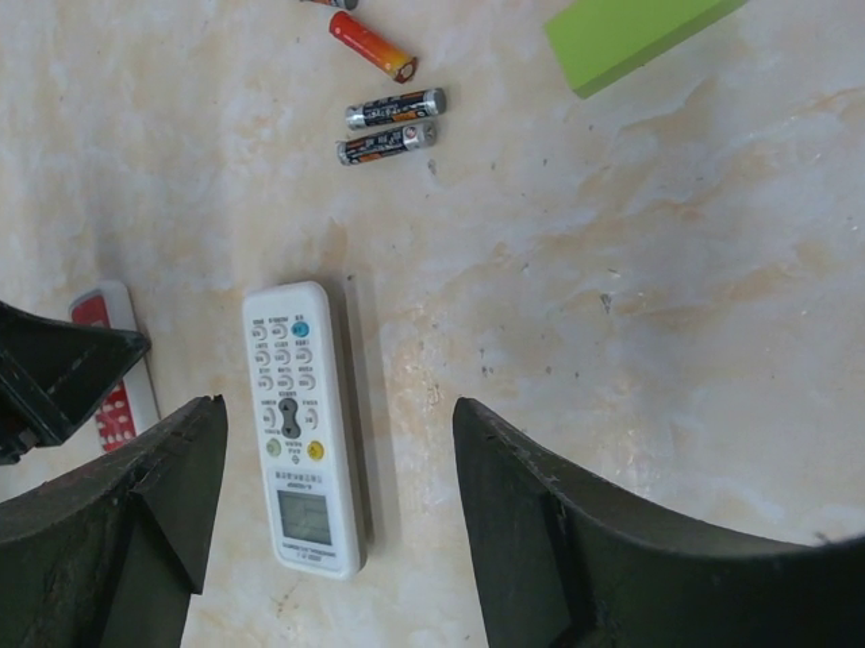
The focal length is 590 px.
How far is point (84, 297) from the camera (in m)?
0.364
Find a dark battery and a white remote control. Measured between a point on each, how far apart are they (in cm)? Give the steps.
Dark battery: pixel (411, 107), depth: about 22.5 cm
White remote control: pixel (292, 336), depth: about 25.5 cm
Difference in the image plane: about 10.1 cm
Depth difference = 25.5 - 22.5 = 3.0 cm
Straight-line distance = sqrt(difference in the image plane^2 + depth difference^2) = sqrt(10.1^2 + 3.0^2) = 10.5 cm
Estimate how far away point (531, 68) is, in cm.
20.5
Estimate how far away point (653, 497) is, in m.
0.197
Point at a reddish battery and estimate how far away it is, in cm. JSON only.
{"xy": [352, 33], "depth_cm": 23.6}
